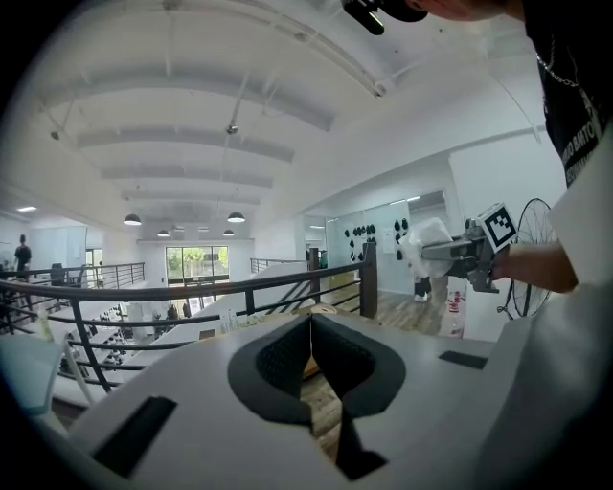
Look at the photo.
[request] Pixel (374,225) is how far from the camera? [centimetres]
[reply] 371 centimetres
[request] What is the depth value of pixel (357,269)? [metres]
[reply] 1.70 metres
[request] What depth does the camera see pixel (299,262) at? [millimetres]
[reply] 2956 millimetres
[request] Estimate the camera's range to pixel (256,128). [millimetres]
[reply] 2375 millimetres
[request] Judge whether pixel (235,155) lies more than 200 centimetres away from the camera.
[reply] Yes
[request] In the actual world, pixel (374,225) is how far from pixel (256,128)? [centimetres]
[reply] 364 centimetres
